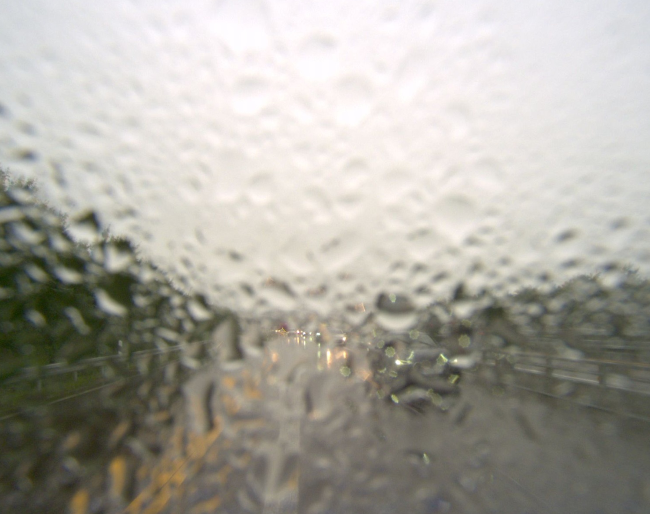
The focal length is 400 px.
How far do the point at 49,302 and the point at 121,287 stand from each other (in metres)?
10.3

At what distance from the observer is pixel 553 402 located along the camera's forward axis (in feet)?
26.0

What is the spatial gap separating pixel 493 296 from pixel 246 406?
80.1 meters

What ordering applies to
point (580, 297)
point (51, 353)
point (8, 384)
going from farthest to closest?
point (580, 297)
point (51, 353)
point (8, 384)

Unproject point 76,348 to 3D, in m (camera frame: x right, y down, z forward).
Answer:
(-11.74, 4.23, 17.44)

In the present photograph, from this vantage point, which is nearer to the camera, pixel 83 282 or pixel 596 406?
pixel 596 406

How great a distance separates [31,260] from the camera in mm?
14448

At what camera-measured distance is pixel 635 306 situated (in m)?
46.7

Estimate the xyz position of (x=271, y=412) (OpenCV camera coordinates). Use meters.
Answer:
(-1.10, 3.13, 7.48)

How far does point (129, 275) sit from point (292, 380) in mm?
17035

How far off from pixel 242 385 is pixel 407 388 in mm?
5043

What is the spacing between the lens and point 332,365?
17283 millimetres

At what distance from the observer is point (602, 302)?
5369 centimetres

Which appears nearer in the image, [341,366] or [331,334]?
[341,366]

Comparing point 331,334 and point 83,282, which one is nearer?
point 83,282

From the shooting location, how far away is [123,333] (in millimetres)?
24349

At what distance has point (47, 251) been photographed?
1643 cm

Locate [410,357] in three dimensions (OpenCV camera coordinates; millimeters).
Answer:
(2173, 2614, 10084)

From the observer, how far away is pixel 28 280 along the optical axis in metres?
14.7

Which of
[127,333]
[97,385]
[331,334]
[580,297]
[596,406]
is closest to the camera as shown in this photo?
[596,406]

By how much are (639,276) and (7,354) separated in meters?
59.9

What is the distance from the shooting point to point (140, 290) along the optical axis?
28.6 meters

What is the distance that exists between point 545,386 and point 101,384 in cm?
1318
